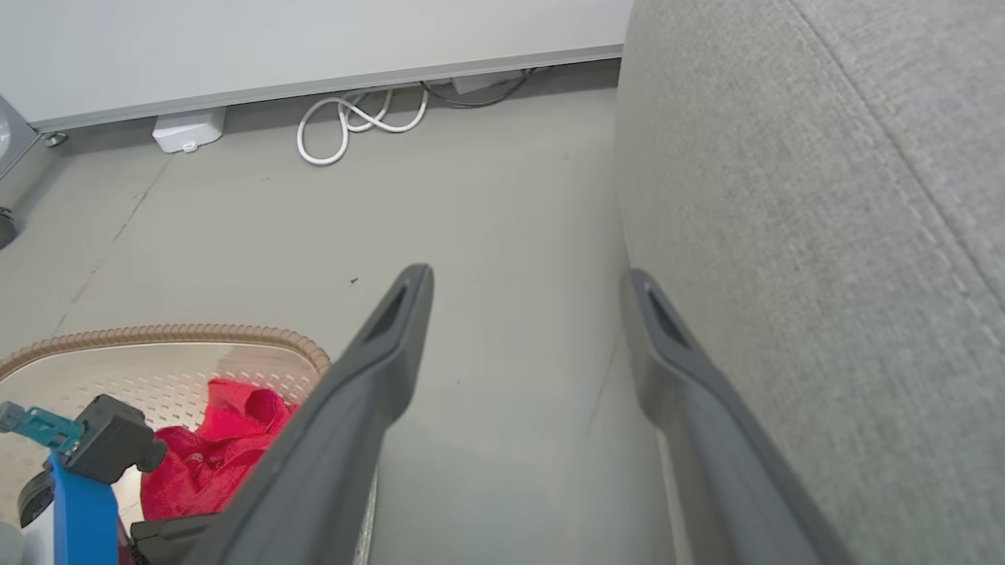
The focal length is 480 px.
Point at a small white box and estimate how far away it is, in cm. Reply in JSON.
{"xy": [186, 130], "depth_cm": 70.0}
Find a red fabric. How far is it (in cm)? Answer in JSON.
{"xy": [212, 457], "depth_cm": 34.9}
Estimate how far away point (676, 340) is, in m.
0.087
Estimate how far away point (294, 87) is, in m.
0.658
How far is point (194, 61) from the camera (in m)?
0.619
